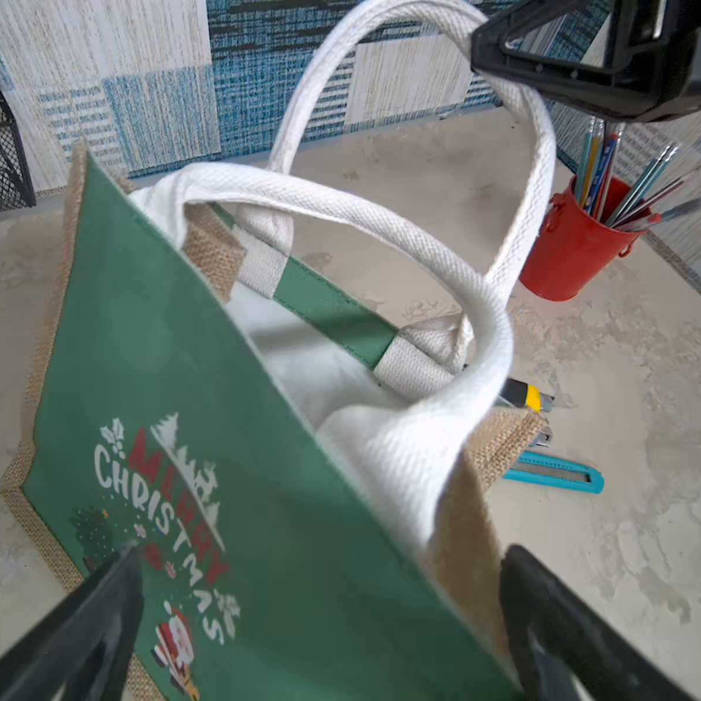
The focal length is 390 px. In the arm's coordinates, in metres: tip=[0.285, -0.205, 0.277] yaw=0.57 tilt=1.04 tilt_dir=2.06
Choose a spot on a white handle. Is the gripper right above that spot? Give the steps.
White handle: at (540, 176)
Spot straight below the gripper: (281, 595)
Offset right in the picture ≈ 0.106 m
Offset up in the picture ≈ 0.156 m
Picture right, in the arm's axes = (cos(yaw), sin(yaw)) = (cos(0.57), sin(0.57)) = (0.842, 0.540)
Picture up, in the arm's axes = (-sin(yaw), cos(yaw)) = (-0.540, 0.842)
Move = offset right * picture right + offset up * picture up = 0.106 * (0.842, 0.540) + 0.156 * (-0.540, 0.842) = (0.005, 0.189) m
New position = tip + move = (0.285, -0.205) + (0.005, 0.189) = (0.290, -0.016) m
Distance to move = sqrt(0.005^2 + 0.189^2) = 0.189 m
Lined up (within 0.02 m)? 0.189 >= 0.02, so no
